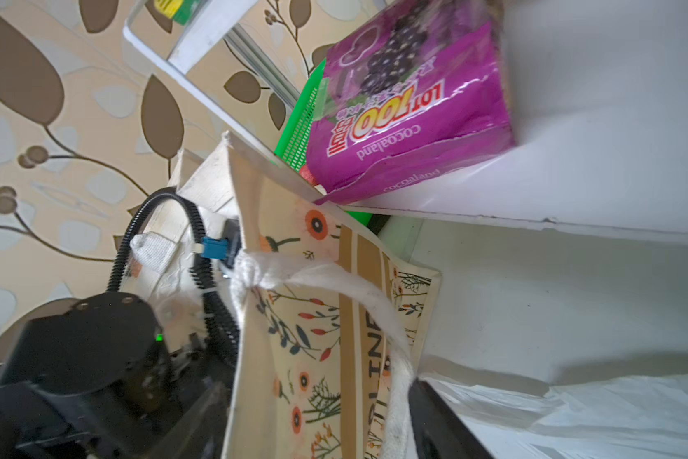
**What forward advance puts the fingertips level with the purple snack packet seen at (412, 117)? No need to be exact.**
11cm

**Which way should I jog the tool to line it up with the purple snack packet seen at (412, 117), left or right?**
right

